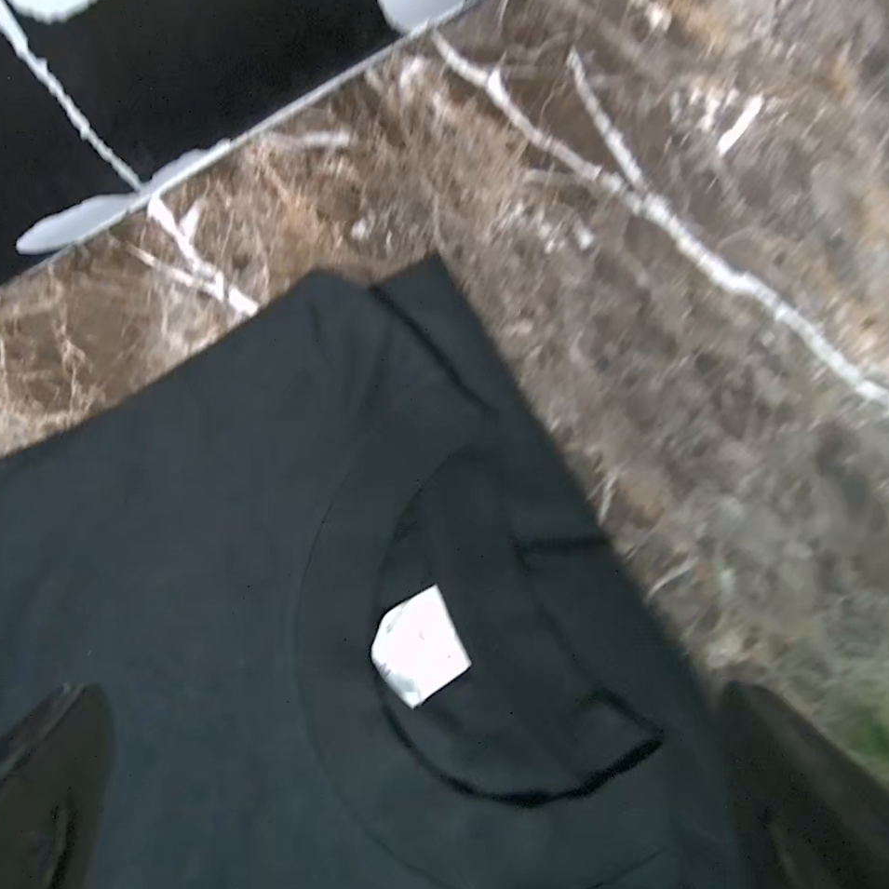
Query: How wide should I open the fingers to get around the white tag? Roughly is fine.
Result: 3 centimeters
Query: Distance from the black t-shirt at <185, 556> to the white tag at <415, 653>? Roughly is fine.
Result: 9 centimeters
